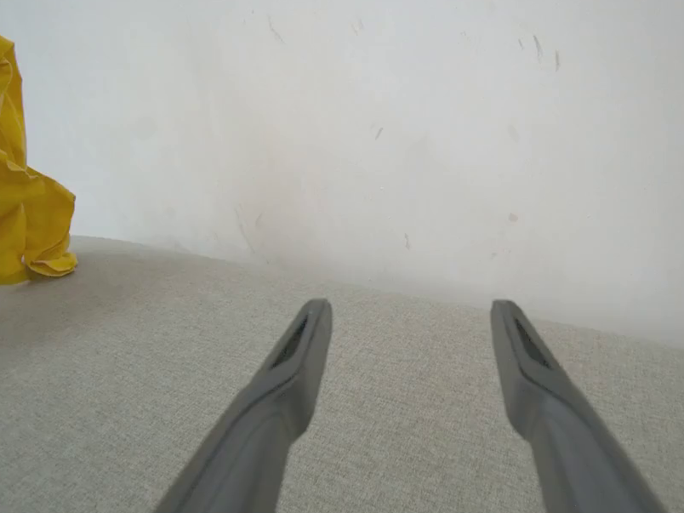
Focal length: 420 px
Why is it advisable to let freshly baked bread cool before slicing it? Cooling allows the inside of the loaf to set, so that it slices cleanly instead of becoming gummy.
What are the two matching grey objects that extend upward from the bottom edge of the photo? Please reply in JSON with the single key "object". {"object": "gripper fingers"}
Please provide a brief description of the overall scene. The photo shows a grey, fabric-like surface in front of a pale wall marked with several scuffs. A crumpled yellow item is partly visible at the left edge. Two grey gripper fingers reach into view from the bottom, with nothing held between them.
Tell me which of the spot seen at (x=417, y=464) and the surface at (x=81, y=179) sits nearer to the lens. the spot seen at (x=417, y=464)
what depth is the surface at (x=231, y=39) at 52 cm
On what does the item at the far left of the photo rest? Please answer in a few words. On the grey, fabric-like surface.
